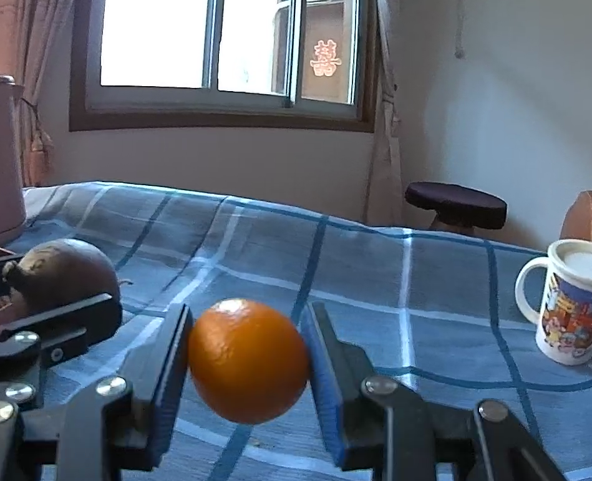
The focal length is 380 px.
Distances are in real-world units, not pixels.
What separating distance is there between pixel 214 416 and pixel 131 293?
18.0 centimetres

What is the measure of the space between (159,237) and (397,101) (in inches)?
98.22

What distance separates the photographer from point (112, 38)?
1.14m

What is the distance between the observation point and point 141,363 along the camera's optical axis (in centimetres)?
8.5

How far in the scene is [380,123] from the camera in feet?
7.92

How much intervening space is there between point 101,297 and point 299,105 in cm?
197.7

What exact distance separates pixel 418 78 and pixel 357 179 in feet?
2.86

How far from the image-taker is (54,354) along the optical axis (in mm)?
103

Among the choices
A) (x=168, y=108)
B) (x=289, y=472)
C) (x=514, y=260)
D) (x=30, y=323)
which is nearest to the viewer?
(x=30, y=323)

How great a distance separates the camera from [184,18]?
52.99 inches

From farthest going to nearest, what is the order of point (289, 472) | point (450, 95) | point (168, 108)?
point (450, 95) → point (168, 108) → point (289, 472)

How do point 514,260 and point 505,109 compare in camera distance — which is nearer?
point 514,260

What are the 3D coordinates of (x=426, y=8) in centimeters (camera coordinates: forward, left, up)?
(222.3, -98.0, 159.5)

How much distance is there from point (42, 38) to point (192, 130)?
2.369 feet

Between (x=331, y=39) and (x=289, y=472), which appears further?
(x=331, y=39)

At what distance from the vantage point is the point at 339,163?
7.391 ft

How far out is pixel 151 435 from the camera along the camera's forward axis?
0.213 ft

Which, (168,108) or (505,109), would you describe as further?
(505,109)

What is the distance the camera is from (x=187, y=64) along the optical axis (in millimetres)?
1435

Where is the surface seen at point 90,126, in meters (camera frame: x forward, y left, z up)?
(1.114, 0.690, 0.382)

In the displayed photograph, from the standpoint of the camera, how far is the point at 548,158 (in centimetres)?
195.5

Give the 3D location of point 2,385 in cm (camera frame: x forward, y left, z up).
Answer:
(7.1, 7.3, -3.9)

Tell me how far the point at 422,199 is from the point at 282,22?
1214mm
